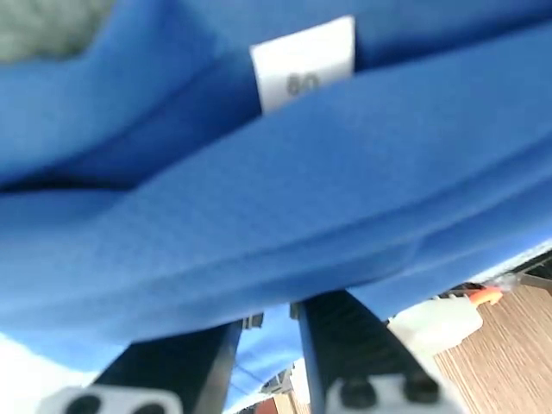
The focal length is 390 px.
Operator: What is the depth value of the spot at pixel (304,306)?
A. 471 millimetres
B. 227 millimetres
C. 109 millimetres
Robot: C
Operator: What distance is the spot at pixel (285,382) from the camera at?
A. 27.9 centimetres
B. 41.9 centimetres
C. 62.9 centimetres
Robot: A
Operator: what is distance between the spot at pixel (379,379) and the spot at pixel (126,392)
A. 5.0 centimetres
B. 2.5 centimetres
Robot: A
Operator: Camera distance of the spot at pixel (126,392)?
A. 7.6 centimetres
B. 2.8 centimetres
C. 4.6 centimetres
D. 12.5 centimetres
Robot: A
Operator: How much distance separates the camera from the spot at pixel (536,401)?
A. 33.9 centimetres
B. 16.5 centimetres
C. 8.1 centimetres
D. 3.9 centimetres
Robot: A
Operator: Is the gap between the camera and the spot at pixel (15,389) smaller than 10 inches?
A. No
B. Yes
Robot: B
